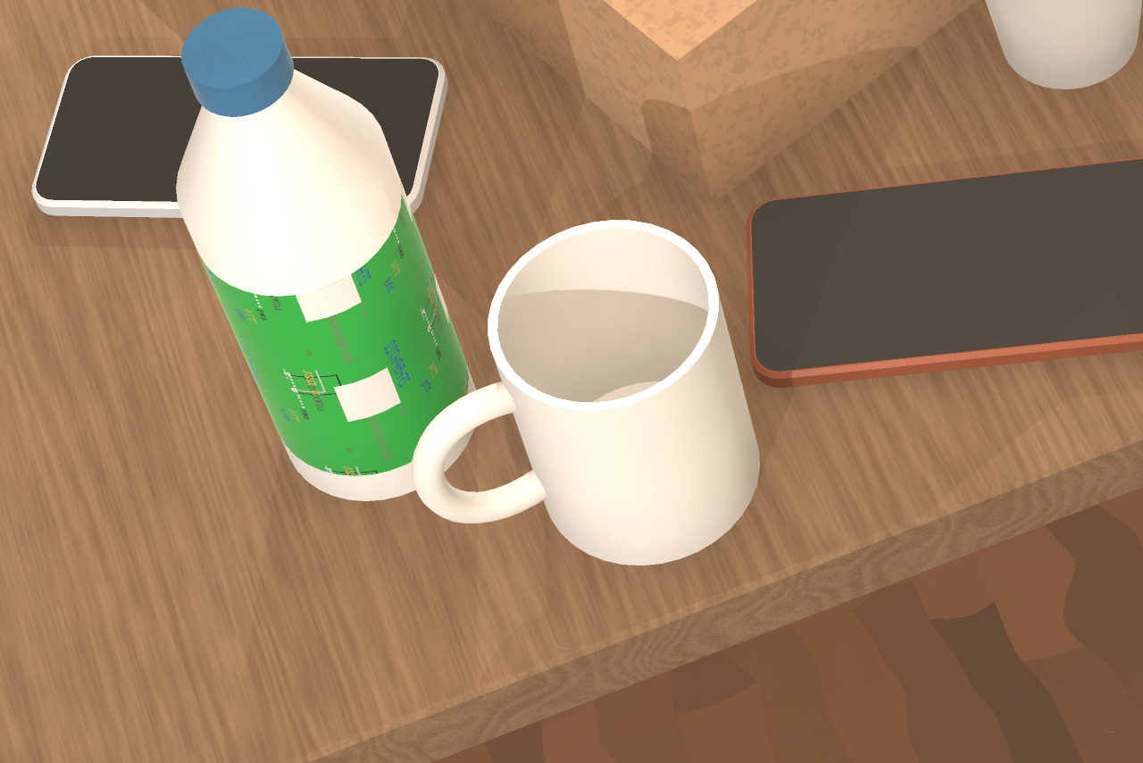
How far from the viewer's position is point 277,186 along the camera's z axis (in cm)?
105.9

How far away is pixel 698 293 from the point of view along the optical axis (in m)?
1.115

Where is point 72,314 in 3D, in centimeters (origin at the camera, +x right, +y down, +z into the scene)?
(-17.1, -2.3, 124.3)

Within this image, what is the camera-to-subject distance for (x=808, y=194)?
121.3 cm

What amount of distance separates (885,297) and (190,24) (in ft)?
0.962

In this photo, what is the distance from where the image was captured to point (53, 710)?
1151 millimetres

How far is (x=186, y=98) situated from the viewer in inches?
50.34

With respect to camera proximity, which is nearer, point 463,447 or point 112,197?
point 463,447

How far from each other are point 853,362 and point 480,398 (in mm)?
135

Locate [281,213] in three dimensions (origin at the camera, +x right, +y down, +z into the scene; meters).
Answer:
(-0.085, -0.049, 1.062)

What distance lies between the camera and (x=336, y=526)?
3.843ft

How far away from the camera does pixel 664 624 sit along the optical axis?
1129 millimetres

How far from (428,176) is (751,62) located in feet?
0.426

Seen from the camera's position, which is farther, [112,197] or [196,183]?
[112,197]

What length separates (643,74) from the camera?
1.193 metres

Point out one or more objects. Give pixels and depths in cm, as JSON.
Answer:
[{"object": "mug", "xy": [600, 347], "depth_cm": 115.7}]

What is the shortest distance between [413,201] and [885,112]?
163mm
